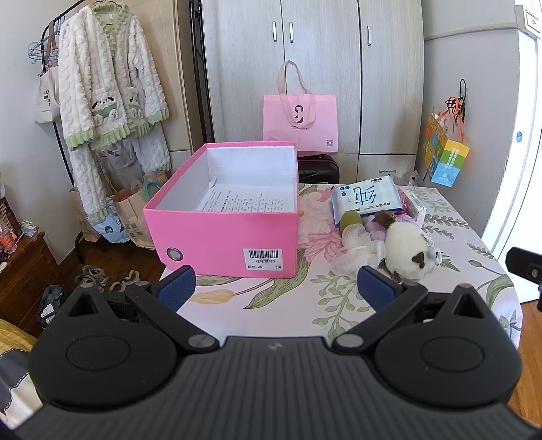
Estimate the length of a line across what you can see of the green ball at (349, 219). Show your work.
Physical size ≈ 3.9 cm
Opposite edges: (339, 225), (360, 215)
Size in the image = √((360 − 339)² + (225 − 215)²) = 23 px
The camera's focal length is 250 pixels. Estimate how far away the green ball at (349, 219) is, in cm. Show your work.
Depth = focal length × physical size ÷ size in the image = 250 × 3.9 ÷ 23 = 42.4 cm
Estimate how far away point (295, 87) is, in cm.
103.3
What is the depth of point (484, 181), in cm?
64.3
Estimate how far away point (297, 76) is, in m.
1.007
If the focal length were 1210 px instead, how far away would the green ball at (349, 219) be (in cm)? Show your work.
Depth = focal length × physical size ÷ size in the image = 1210 × 3.9 ÷ 23 = 205.2 cm
